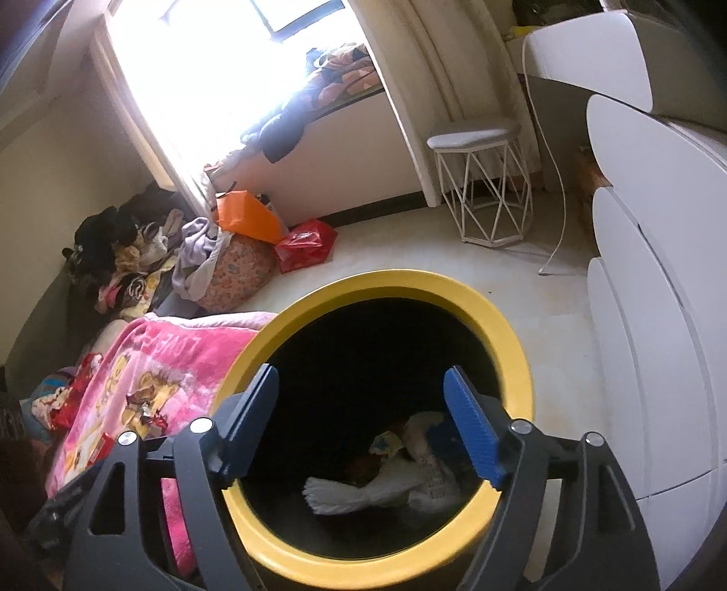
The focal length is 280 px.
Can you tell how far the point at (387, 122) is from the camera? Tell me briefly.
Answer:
109.5 cm, roughly.
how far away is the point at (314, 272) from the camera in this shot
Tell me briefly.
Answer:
It's 141.8 cm away.
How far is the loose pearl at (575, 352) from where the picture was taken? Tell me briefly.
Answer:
I don't see any loose pearl in this image.
